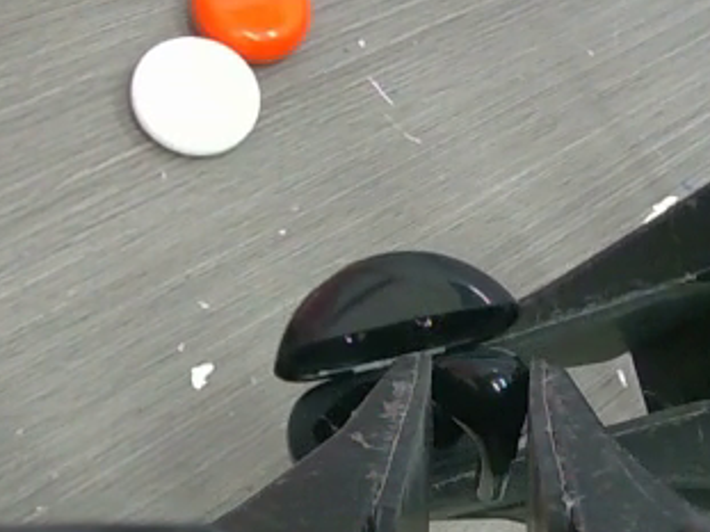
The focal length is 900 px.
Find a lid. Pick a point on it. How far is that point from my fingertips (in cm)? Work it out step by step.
Where the fingertips would meet: at (471, 384), depth ≈ 14.9 cm
Lid: at (398, 316), depth ≈ 15.8 cm
Forward = object depth − fingertip depth = 15.8 − 14.9 = 0.9 cm
Right of the fingertips ≈ -1.3 cm
Down from the fingertips ≈ -1.1 cm
Distance = √(forward² + right² + down²) = √(0.9² + (-1.3)² + (-1.1)²) = 1.9 cm
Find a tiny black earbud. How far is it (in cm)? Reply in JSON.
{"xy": [485, 389], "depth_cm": 14.4}
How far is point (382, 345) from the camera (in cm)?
16.0
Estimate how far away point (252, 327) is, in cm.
34.8
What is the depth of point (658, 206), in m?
0.45
